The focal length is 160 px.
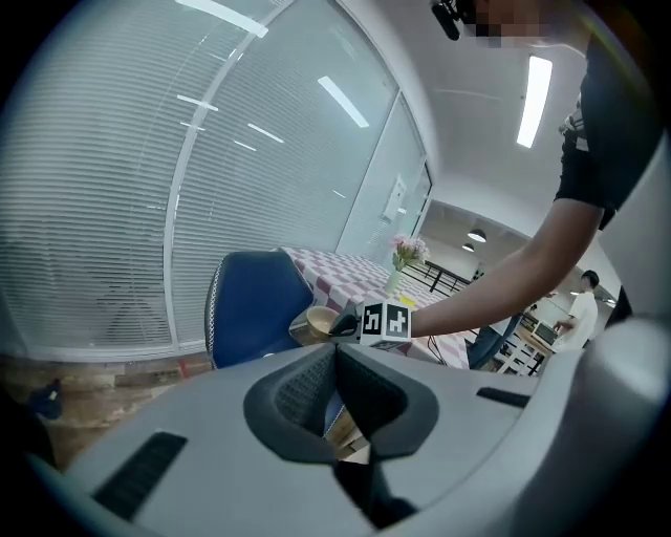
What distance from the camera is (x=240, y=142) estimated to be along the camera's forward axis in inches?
21.07

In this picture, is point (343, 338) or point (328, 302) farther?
point (328, 302)

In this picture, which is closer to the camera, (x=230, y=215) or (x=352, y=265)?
(x=230, y=215)

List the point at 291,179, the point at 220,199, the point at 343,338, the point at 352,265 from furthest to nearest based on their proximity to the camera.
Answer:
the point at 352,265
the point at 291,179
the point at 220,199
the point at 343,338

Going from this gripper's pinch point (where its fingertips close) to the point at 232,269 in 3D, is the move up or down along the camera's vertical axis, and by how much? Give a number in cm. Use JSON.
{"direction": "up", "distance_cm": 4.5}

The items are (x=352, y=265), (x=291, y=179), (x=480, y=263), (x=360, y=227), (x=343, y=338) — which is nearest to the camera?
(x=343, y=338)

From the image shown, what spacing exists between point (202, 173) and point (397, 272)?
1.044 m

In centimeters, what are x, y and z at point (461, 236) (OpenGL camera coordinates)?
(384.8, 92.6, -415.1)

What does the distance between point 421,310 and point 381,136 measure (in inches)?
58.12

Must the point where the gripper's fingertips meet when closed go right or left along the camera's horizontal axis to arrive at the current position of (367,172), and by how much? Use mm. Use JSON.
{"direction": "right", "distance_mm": 239}

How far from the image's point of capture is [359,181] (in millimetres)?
1188

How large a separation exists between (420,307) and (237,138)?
4.071 ft

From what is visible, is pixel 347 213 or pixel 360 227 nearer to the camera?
pixel 347 213

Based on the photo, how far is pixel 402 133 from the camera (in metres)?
1.296

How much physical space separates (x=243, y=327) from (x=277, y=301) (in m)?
0.159

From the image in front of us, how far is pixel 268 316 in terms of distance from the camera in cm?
55.6

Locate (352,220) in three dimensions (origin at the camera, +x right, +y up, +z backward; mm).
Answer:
(128, 395, -1336)

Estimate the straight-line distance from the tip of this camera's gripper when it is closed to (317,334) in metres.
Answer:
0.315

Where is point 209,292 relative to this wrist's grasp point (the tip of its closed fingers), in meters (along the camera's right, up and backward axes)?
(-0.347, -0.015, -0.236)

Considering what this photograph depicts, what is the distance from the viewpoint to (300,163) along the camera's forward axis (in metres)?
0.793

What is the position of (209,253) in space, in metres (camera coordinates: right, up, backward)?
(-0.634, 0.064, -0.653)

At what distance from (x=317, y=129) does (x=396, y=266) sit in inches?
36.15

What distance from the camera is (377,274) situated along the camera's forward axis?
1191 millimetres

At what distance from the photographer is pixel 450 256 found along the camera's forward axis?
475.0 cm

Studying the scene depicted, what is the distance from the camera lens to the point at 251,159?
610mm

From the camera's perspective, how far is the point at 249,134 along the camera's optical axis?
0.542 m

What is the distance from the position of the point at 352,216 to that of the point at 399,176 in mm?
872
